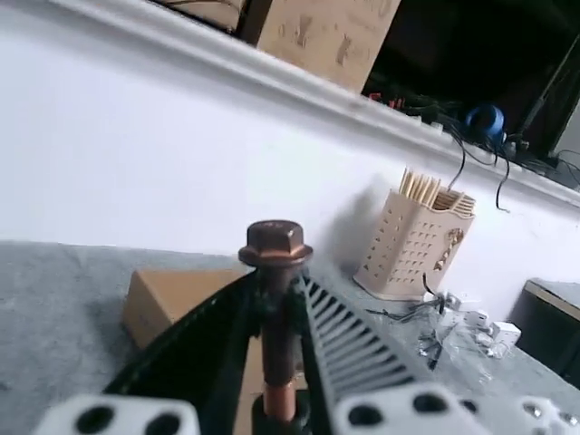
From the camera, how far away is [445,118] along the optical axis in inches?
27.74

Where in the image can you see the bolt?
(276, 318)

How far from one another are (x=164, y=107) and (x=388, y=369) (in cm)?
41.8

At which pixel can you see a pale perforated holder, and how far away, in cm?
[415, 244], 59.3 cm

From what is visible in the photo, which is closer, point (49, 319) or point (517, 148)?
point (49, 319)

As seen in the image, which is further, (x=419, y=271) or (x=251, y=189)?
(x=419, y=271)

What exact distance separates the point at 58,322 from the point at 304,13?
45.1 centimetres

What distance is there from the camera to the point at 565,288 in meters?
1.117

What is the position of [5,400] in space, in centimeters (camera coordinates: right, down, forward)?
(-17.2, 11.0, 24.5)

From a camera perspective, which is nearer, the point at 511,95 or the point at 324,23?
the point at 324,23

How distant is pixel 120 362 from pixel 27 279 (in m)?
0.133

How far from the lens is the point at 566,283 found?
1.175m

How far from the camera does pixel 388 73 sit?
805 mm

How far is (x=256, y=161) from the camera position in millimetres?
529

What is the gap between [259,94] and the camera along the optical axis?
49.3 centimetres

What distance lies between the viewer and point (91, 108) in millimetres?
406

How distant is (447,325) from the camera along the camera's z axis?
54.9cm

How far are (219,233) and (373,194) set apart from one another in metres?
0.269

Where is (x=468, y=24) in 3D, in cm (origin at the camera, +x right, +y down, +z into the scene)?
(37.5, -41.0, 86.4)
